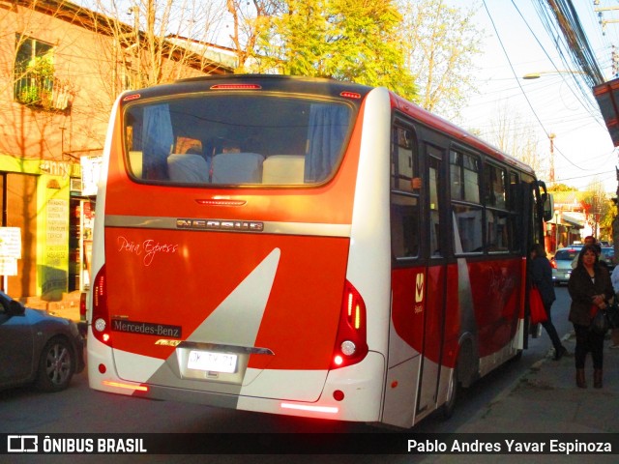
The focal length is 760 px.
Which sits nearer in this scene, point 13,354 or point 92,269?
point 92,269

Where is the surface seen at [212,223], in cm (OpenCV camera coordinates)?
(-76, -6, 588)

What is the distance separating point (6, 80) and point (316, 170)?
13.8 meters

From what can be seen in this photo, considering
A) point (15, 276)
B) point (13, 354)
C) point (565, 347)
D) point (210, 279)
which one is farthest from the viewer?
point (15, 276)

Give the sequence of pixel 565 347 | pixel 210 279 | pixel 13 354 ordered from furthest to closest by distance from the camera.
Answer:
pixel 565 347, pixel 13 354, pixel 210 279

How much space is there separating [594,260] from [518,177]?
191 cm

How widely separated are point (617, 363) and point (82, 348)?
7.89 m

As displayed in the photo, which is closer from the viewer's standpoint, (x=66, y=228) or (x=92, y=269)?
(x=92, y=269)

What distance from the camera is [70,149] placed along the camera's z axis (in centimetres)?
2045

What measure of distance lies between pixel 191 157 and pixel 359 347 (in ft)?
6.90

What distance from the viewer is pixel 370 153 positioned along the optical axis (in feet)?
18.4

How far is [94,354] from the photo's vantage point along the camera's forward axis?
632 cm

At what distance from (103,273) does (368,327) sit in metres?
2.34

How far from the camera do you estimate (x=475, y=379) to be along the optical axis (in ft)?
28.4

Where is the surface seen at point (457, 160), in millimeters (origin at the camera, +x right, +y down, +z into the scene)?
(1501, -719, 7641)

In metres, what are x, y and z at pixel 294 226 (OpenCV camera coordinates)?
(-0.11, -0.04, 5.64)

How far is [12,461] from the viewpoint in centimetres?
613

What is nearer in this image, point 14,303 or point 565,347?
point 14,303

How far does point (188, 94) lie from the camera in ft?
20.8

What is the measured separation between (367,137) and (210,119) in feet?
4.58

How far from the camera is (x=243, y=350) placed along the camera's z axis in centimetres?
571

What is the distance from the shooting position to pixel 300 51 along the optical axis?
20.5m

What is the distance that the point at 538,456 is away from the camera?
6.57 meters
